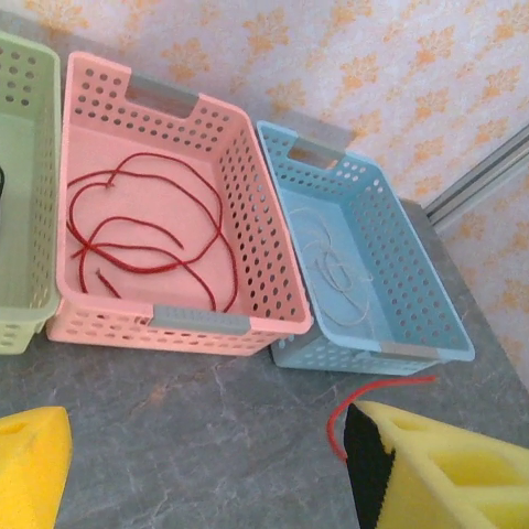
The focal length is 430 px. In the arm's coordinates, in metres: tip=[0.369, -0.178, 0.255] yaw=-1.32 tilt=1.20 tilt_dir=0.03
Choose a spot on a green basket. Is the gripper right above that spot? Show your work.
Green basket: pixel (1, 98)
Where the gripper would land: below the picture
Gap right in the picture ≈ -0.120 m
Gap up in the picture ≈ 0.373 m
Picture right, in the arm's axes = (cos(yaw), sin(yaw)) = (cos(-1.32), sin(-1.32)) = (0.248, -0.969)
Picture up, in the arm's axes = (-sin(yaw), cos(yaw)) = (0.969, 0.248)
Move = gap right × picture right + gap up × picture up = -0.120 × (0.248, -0.969) + 0.373 × (0.969, 0.248) = (0.332, 0.209) m
Target = tip + move = (0.369, -0.178) + (0.332, 0.209) = (0.701, 0.031) m
Length of the move = √(0.332² + 0.209²) = 0.392 m
Lined up (within 0.02 m)? 0.392 ≥ 0.02, so no
